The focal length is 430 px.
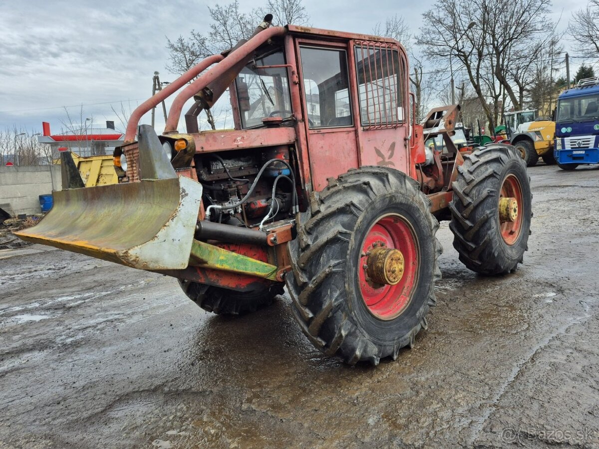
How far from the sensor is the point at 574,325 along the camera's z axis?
3283mm

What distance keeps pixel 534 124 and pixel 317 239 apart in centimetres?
1927

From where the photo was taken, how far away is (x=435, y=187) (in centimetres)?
521

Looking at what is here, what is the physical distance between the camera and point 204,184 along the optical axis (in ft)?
10.6

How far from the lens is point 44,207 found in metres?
13.0

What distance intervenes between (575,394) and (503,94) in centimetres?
3352

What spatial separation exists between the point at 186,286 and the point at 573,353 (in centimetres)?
297

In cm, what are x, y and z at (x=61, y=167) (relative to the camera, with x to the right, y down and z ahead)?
(-196, -47, 357)

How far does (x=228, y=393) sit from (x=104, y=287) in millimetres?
3901

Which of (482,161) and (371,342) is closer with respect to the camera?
(371,342)

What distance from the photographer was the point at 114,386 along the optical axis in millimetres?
3146

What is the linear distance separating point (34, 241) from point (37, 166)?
12031 mm

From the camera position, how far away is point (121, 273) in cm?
674

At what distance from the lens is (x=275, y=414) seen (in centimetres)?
255

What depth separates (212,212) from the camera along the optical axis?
3.13m

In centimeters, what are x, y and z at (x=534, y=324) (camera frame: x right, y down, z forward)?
(184, 78, 339)

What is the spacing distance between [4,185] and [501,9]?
30947 millimetres

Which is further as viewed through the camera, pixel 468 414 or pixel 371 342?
pixel 371 342

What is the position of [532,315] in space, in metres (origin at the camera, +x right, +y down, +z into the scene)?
(1.92, 0.75, 3.58)

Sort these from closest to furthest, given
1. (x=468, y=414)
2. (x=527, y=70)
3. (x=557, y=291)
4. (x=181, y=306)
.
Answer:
(x=468, y=414) → (x=557, y=291) → (x=181, y=306) → (x=527, y=70)

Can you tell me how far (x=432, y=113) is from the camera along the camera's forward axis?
560cm

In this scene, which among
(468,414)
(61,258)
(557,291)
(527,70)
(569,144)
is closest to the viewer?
(468,414)

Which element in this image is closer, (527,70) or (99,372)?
(99,372)
